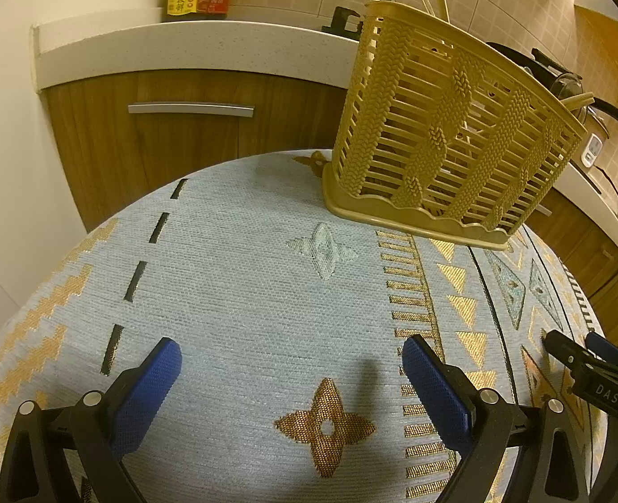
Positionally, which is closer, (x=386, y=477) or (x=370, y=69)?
(x=386, y=477)

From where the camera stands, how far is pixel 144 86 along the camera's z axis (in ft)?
0.696

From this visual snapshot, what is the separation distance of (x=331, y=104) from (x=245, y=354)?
23.9 centimetres

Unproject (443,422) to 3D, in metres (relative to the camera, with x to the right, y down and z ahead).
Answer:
(0.045, 0.054, 0.068)

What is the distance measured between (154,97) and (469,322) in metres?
0.348

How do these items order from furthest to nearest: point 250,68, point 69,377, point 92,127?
point 92,127 → point 250,68 → point 69,377

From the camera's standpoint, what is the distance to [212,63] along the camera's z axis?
0.657 feet

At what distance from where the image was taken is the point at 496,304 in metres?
0.169

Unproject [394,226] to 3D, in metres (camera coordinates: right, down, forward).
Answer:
(0.063, -0.019, 0.193)

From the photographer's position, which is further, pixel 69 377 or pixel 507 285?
pixel 507 285

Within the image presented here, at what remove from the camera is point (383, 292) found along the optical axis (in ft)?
0.512

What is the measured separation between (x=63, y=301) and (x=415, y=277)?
0.710 feet

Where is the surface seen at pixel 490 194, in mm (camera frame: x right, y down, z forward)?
(135, -44, 168)

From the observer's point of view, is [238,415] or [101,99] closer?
[238,415]

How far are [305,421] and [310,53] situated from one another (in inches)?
10.50

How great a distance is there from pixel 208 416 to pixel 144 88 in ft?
0.993

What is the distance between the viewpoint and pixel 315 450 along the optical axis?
0.093m

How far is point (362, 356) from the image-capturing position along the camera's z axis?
127mm

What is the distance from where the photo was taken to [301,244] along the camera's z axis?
0.548 feet

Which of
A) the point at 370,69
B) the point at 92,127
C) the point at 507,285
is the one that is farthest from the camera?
the point at 92,127

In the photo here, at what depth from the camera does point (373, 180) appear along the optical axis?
17.4 cm

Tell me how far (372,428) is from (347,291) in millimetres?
75

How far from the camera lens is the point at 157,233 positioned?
15.1 cm
